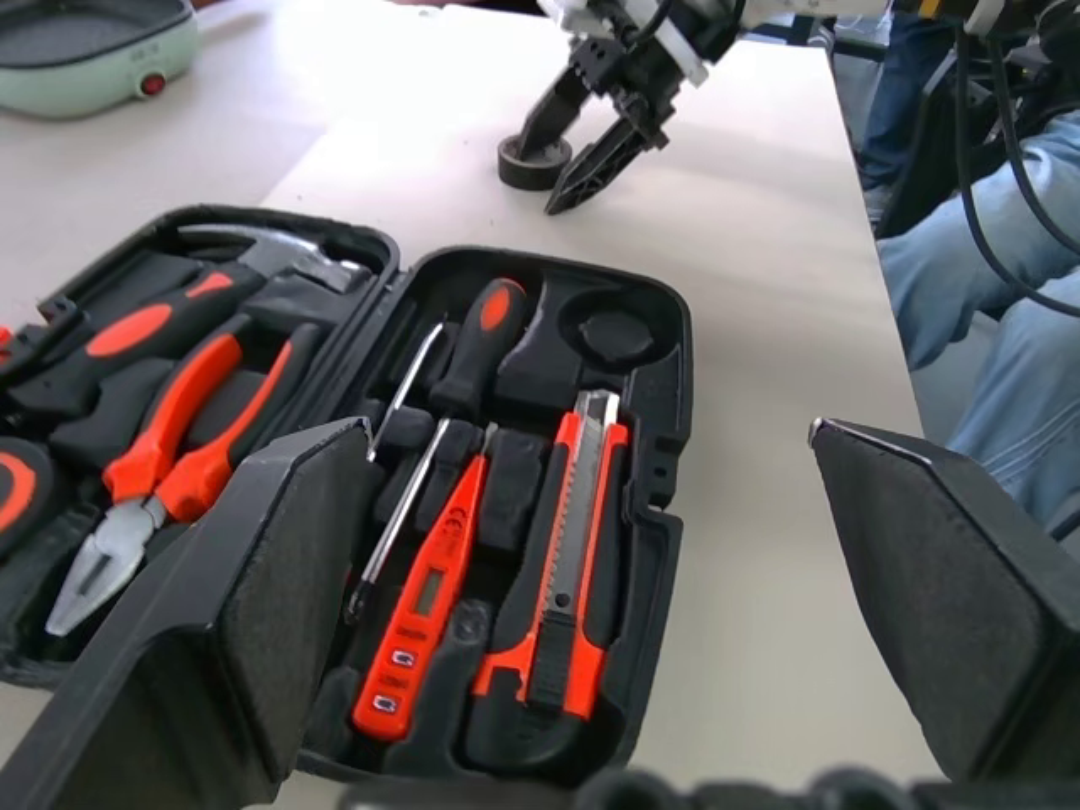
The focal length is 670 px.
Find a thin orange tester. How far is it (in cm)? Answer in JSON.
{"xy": [422, 593], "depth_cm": 22.1}
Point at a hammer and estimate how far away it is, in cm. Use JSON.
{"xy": [253, 255], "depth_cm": 33.8}
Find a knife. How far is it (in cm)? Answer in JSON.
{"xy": [564, 574], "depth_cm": 22.6}
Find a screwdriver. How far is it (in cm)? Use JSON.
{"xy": [476, 345], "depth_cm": 29.7}
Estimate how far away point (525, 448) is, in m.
0.261
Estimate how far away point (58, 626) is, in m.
0.207
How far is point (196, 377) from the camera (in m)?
0.275
